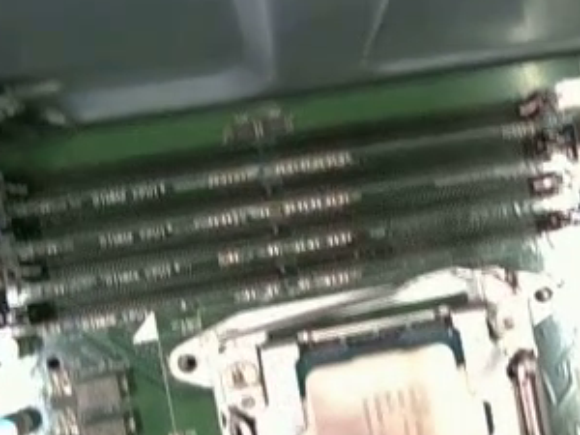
> Is the point at (370, 109) nearer the camera than the point at (124, 51), or is it the reverse?
The point at (124, 51).
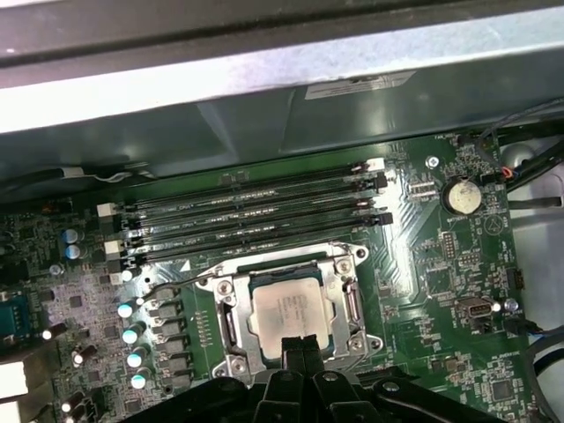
> Is the grey case wall at (265, 79) nearer the camera than the point at (356, 287), or is it the reverse?
The grey case wall at (265, 79).
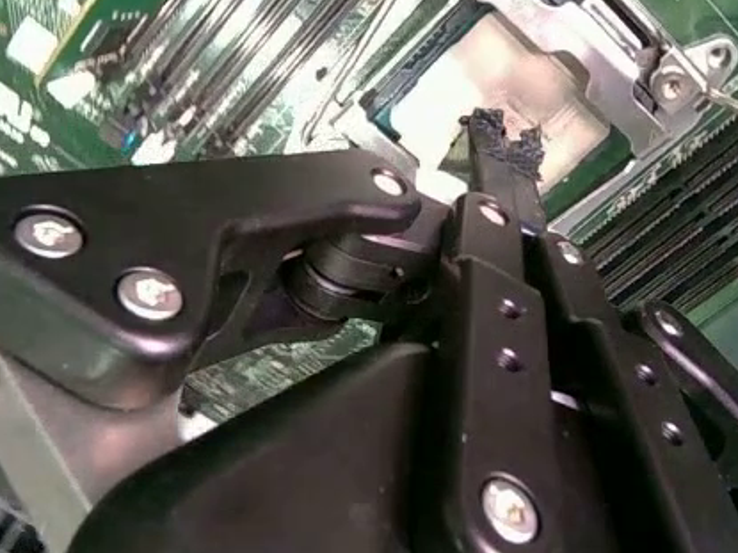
> Is the cpu cover at (621, 59) nearer the camera than the point at (335, 384), or is it the reverse?
The point at (335, 384).
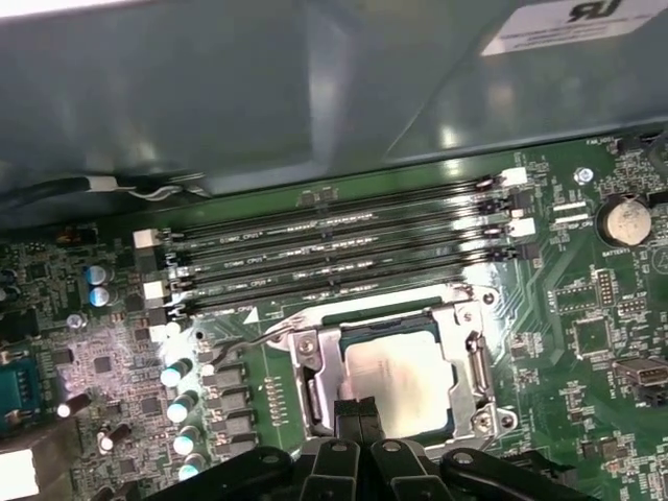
> Is the point at (532, 480) nearer the camera than the coin battery at (622, 220), or is it the reverse?
The point at (532, 480).
